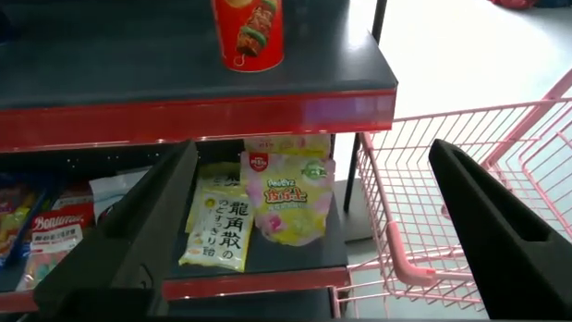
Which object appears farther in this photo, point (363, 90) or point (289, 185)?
point (289, 185)

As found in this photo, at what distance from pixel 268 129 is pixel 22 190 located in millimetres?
739

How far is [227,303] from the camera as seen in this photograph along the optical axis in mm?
938

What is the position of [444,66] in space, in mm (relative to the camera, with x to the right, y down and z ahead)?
(1128, -678, 2137)

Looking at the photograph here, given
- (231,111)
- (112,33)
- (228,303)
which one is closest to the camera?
(231,111)

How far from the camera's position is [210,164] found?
77.3 cm

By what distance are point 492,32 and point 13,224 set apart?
3.13m

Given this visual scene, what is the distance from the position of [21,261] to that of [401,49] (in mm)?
2438

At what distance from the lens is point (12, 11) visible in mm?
470

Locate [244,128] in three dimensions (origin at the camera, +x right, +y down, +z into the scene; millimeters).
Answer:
(-41, -32, 294)

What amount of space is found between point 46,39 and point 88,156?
0.42m

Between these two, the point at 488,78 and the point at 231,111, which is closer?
the point at 231,111

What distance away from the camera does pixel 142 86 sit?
29.4cm

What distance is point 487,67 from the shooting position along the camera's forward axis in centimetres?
212.9

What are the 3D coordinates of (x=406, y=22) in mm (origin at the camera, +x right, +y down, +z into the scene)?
(1028, -1186, 2562)

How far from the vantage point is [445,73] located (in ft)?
6.81

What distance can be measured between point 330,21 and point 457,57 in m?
2.24

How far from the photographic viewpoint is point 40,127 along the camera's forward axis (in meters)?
0.28

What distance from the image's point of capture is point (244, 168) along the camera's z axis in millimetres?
558

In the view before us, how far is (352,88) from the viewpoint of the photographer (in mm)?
289

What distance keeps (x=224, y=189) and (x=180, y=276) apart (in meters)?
0.20

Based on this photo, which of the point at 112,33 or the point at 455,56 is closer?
the point at 112,33

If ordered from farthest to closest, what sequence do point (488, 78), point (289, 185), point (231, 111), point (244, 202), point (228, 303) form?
point (488, 78), point (228, 303), point (244, 202), point (289, 185), point (231, 111)
